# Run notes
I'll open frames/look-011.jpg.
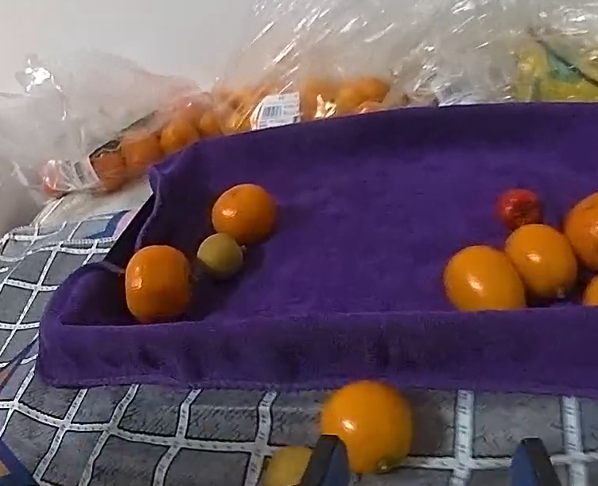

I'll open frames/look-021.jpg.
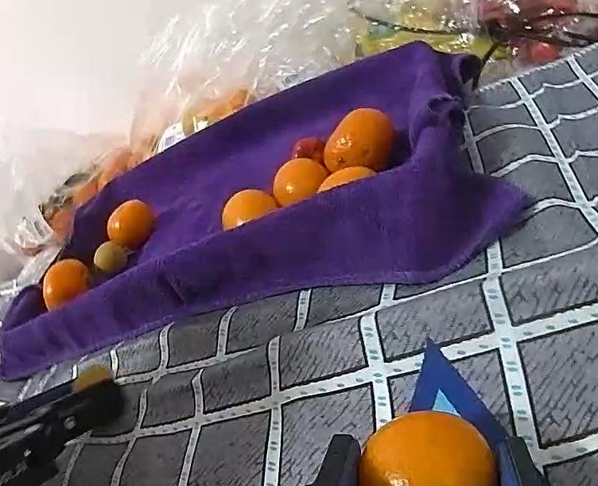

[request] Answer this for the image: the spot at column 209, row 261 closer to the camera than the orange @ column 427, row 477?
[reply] nope
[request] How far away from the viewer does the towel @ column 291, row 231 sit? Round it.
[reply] approximately 21 cm
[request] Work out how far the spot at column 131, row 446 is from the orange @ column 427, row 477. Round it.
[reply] approximately 16 cm
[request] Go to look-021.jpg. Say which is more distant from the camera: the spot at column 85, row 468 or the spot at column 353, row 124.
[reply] the spot at column 353, row 124
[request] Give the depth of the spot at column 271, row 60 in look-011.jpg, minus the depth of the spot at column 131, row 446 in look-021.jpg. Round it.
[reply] 23 cm
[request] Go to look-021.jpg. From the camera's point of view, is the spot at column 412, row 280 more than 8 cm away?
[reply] yep
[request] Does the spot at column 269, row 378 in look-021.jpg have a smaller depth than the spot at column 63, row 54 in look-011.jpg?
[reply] yep
